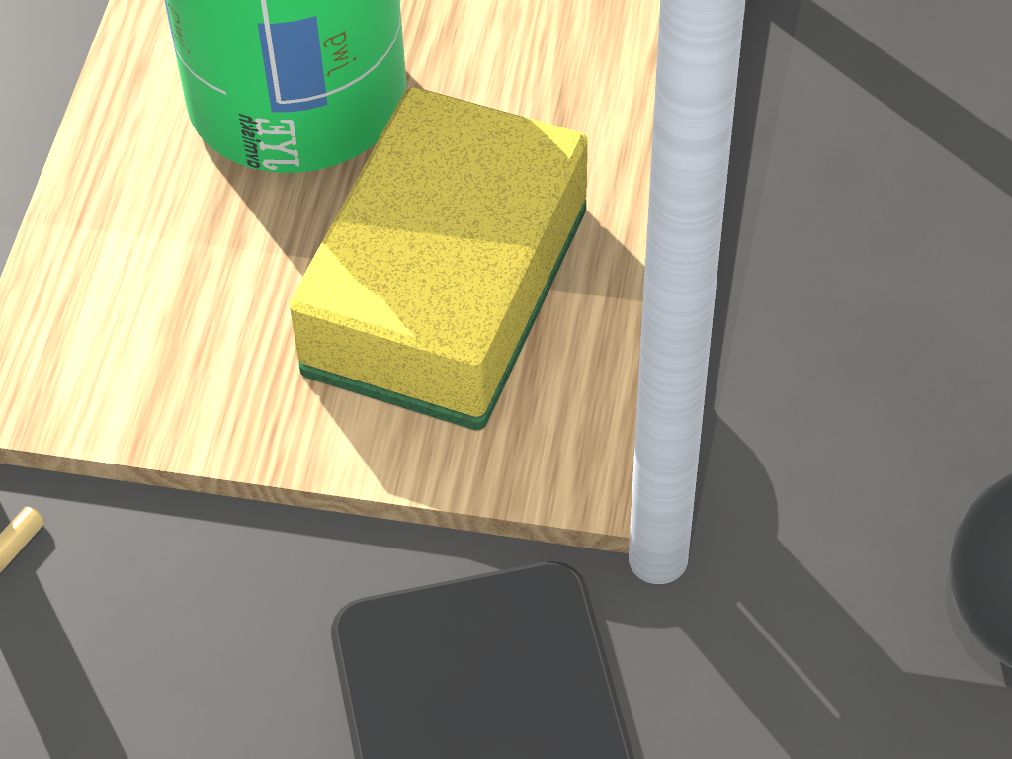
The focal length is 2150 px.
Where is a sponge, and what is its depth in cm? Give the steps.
Pixel: (441, 257)
Edges: (372, 397), (505, 111)
Size in pixels = √((505 - 372)² + (397 - 111)²) = 315 px
True size ≈ 9.5 cm
Depth = focal length · true size / size in pixels = 2150 · 9.5 / 315 = 64.8 cm
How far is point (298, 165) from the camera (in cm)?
66.2
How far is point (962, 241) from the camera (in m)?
0.663
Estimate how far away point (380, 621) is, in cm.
58.2
